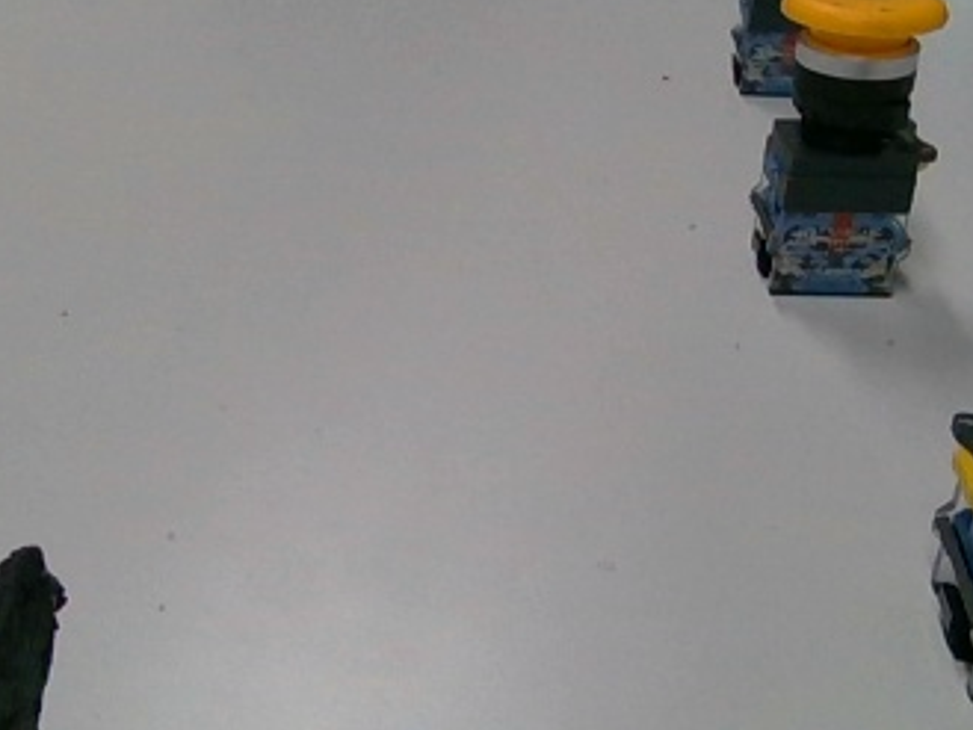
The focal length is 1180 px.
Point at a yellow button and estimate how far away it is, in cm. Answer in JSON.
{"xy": [862, 13], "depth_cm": 26.7}
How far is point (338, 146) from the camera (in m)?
0.402
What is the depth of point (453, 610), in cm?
22.0
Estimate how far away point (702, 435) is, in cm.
26.5
